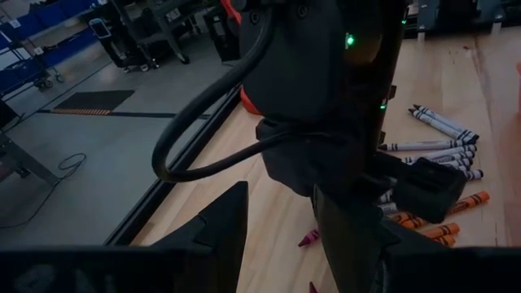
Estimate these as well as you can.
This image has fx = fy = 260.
Prompt: If the gripper must move toward the silvery grey crayon seen at (442, 127), should it shift right or left in this view?
Response: right

Prompt: If you pan a magnifier upward starting at the photo's bottom edge, which of the orange crayon seen at (449, 229) or the silvery grey crayon seen at (442, 127) does it pass over first?
Response: the orange crayon

Prompt: Placing a thin print of this photo face up on a lightbox and looking down, which side would the orange crayon seen at (449, 229) appear on: right or left?
Response: right

